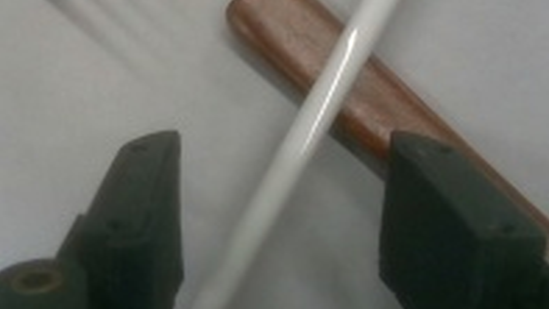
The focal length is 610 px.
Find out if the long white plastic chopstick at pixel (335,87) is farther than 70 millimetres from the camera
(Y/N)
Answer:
Y
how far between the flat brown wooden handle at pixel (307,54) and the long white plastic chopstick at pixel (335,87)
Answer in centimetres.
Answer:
approximately 0.8 centimetres
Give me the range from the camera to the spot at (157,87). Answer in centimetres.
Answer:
approximately 12.4 centimetres
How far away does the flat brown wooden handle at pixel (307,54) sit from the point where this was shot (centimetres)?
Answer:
approximately 11.7 centimetres
